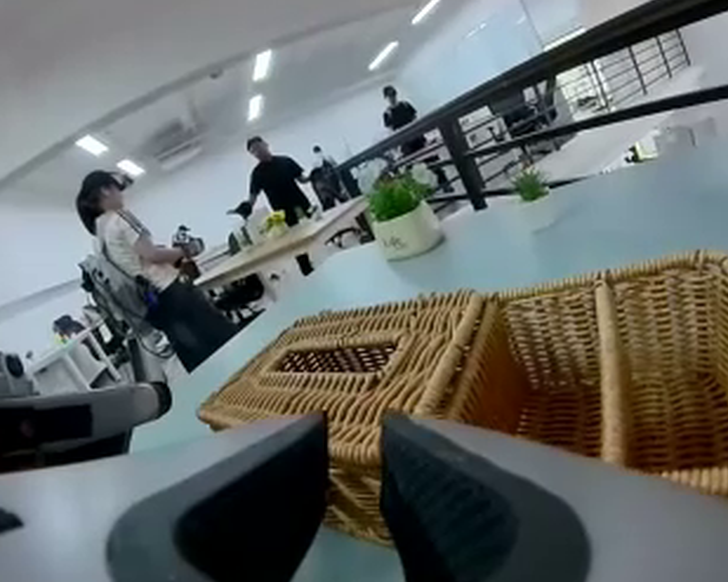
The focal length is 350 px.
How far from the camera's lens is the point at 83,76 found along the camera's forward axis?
190.1cm

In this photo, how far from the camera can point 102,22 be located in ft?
5.932

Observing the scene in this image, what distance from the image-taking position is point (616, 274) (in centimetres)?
16.8

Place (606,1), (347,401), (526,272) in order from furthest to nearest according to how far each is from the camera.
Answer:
(606,1), (526,272), (347,401)

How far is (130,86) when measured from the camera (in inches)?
80.06

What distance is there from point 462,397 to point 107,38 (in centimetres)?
318.0

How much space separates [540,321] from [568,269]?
0.628ft

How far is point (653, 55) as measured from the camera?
3897 millimetres

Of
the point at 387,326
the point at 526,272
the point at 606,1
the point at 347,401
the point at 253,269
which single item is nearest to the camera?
the point at 347,401

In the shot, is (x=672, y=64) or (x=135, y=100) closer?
(x=135, y=100)

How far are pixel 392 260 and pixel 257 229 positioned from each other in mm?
1969

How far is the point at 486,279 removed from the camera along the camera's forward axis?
43.0 centimetres

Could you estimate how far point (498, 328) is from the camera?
0.208 metres

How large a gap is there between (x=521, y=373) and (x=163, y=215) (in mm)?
6169

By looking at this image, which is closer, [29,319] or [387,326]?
[387,326]

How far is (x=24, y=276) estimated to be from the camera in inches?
141.41

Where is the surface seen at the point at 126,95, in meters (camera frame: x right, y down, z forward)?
(-1.743, -1.371, 2.044)

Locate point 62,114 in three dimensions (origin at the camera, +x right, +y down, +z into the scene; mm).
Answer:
(-2248, -1232, 1943)

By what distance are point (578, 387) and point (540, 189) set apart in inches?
13.17

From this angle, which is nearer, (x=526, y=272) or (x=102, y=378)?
(x=526, y=272)

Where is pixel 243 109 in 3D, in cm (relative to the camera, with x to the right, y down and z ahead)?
(-197.1, -291.4, 513.5)

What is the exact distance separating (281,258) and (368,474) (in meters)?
1.676

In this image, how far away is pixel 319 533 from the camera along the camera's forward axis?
8.60 inches
